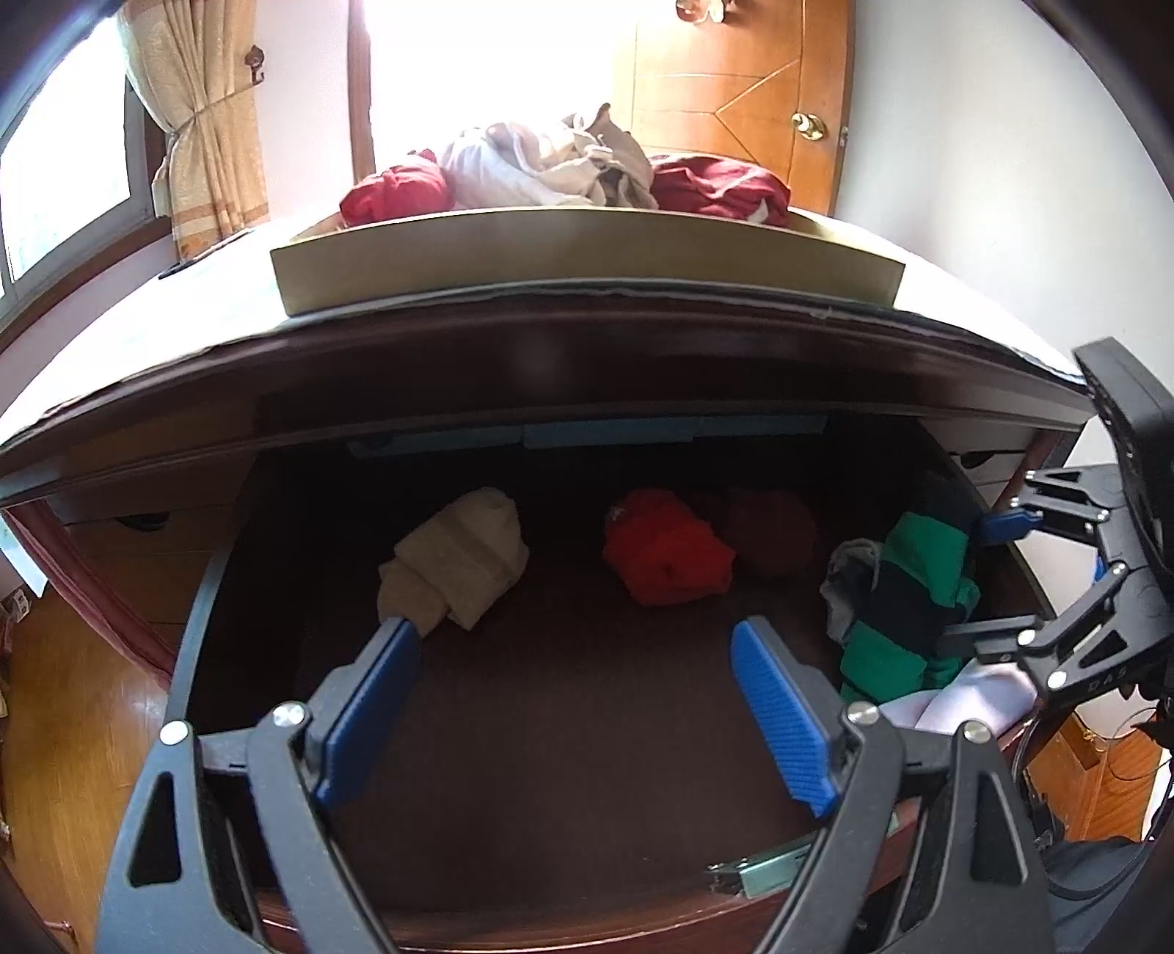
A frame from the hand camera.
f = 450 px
The beige garment at (470, 551) is roughly 5.7 centimeters across.
The beige garment at (470, 551) has a depth from the camera of 21.5 centimeters.
